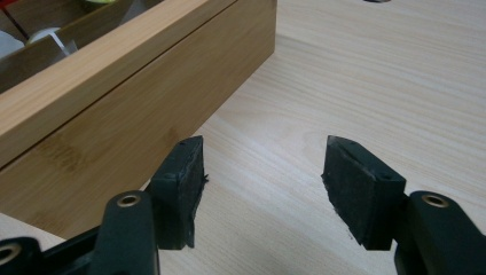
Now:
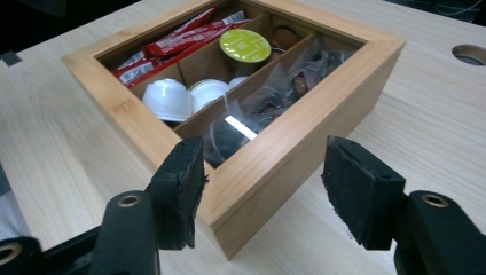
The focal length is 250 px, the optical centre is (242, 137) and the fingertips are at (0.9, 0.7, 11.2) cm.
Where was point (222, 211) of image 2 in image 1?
out of view
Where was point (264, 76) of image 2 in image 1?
[117, 15]
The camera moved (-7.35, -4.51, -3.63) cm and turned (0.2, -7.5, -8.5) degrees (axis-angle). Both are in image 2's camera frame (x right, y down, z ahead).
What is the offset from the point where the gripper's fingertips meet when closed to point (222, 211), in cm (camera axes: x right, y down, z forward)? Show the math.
Same point in image 1: out of view, so can't triangulate
Depth by eye ≈ 13.3 cm
Right of the camera = (x − centre x) × depth ÷ focal length = (222 − 242) × 13.3 ÷ 250 = -1.1 cm
Down from the camera = (y − centre y) × depth ÷ focal length = (211 − 137) × 13.3 ÷ 250 = 3.9 cm
Offset = (right, down, depth) − fingertips = (-1.1, 3.9, 13.3) − (0.9, 0.7, 11.2) = (-2.0, 3.2, 2.1) cm
Between the fingers? no
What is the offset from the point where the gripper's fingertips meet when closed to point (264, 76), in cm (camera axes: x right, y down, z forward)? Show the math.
Same point in image 1: (117, 15)
Lens distortion: small
With the camera's turn undone = (117, 15) rotated by (-0.2, 7.5, 8.5) degrees = (174, 8)
Disparity in x = 174 − 264 = -90 px
Pixels from centre = 174 − 242 = -68 px
Depth = (focal length × move right − pixels from centre × move ahead) ÷ disparity = (250 × (-7.35) − (-68) × (-3.63)) ÷ (-90) = (-1837.5 − 246.84) ÷ (-90) = -2084.34 ÷ (-90) = 23.2 cm
Right of the camera = (x − centre x) × depth ÷ focal length = (264 − 242) × 23.2 ÷ 250 = 2.0 cm
Down from the camera = (y − centre y) × depth ÷ focal length = (76 − 137) × 23.2 ÷ 250 = -5.7 cm
Offset = (right, down, depth) − fingertips = (2.0, -5.7, 23.2) − (0.9, 0.7, 11.2) = (1.1, -6.4, 12.0) cm
Between the fingers? no
